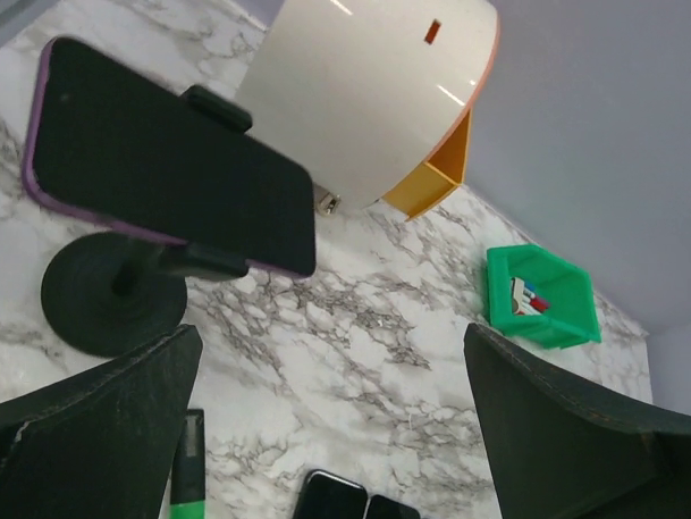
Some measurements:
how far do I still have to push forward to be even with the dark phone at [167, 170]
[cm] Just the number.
7.5
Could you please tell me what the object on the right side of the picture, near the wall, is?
It is a green plastic container with a few small items inside.
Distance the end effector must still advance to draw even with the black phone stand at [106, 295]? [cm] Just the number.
14.0
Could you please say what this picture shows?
The picture shows a marble-patterned surface with a phone on a stand, a white curved object and a green container, seen between two dark gripper fingers.
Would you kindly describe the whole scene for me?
A phone sits in a black stand on a white surface with grey marbling, next to a glossy white curved object with an orange-yellow part beneath it. A green container with small items in it is near the plain wall, and other dark objects lie at the bottom of the view. Two dark gripper fingers reach in from the lower corners.
